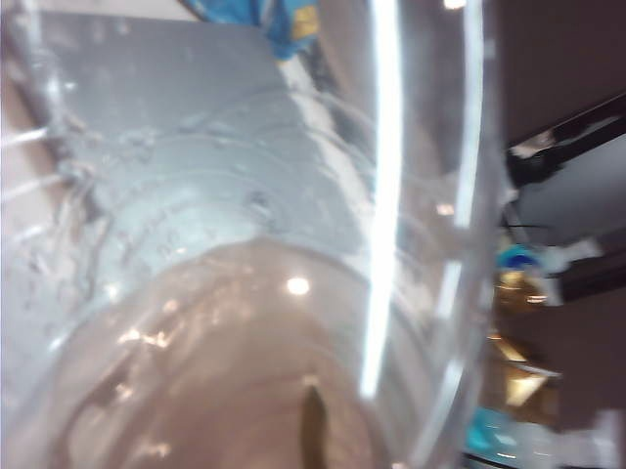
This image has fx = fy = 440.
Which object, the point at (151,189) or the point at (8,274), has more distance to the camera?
The point at (151,189) is more distant.
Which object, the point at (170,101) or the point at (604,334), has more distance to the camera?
The point at (604,334) is more distant.
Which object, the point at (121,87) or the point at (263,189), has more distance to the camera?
The point at (263,189) is more distant.
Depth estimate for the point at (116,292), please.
Maybe 14.3 inches.
